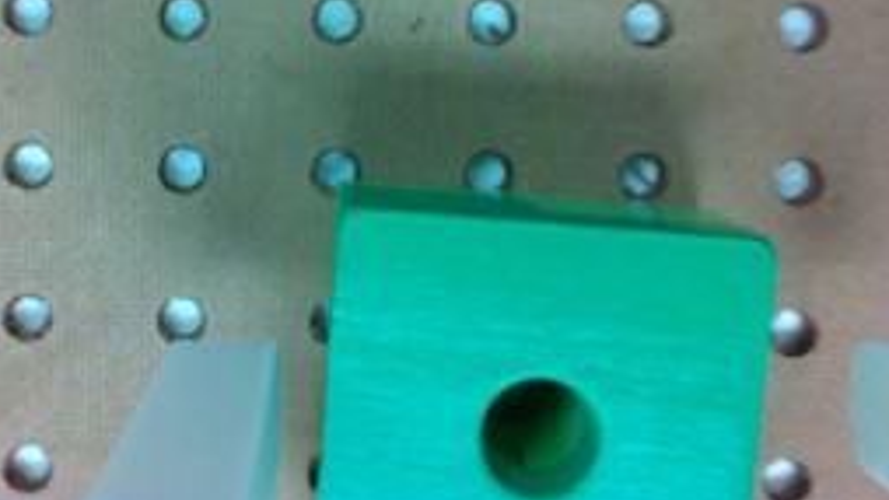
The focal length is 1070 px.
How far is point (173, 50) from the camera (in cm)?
17.5
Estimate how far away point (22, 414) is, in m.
0.178
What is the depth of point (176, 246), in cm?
17.7
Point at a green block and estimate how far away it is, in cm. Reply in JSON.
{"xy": [547, 358], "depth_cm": 14.5}
